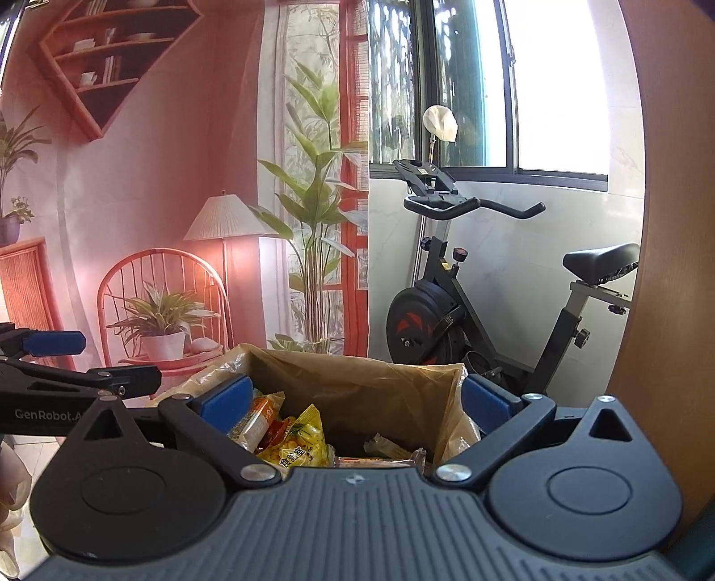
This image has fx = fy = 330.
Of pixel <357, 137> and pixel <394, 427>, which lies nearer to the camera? I'd say pixel <394, 427>.
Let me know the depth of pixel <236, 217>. I'd say 88.3 centimeters.
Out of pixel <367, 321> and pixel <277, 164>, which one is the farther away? Pixel <367, 321> sits farther back.
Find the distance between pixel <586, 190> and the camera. 89.1 centimeters from the camera.
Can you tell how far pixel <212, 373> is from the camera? 37.1 centimeters, roughly.
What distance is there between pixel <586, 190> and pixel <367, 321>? 92.7 centimeters
